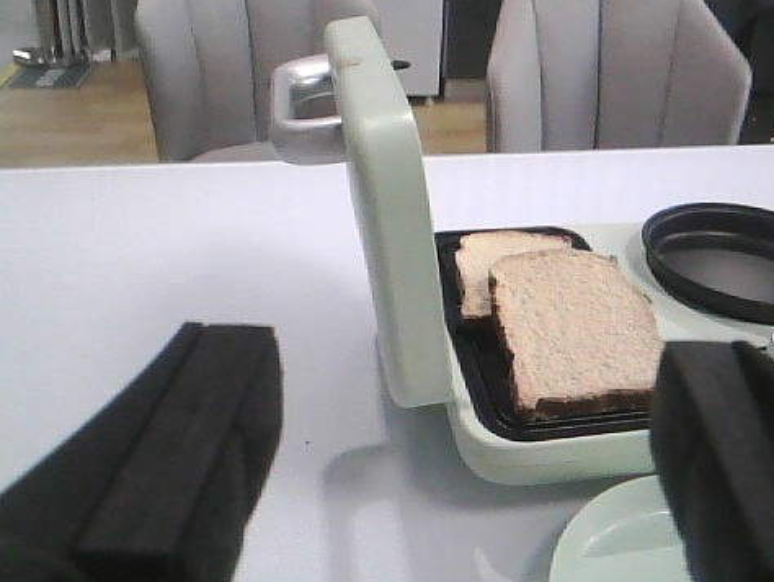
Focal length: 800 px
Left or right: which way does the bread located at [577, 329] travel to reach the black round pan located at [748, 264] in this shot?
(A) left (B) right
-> (B)
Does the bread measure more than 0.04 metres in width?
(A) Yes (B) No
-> (A)
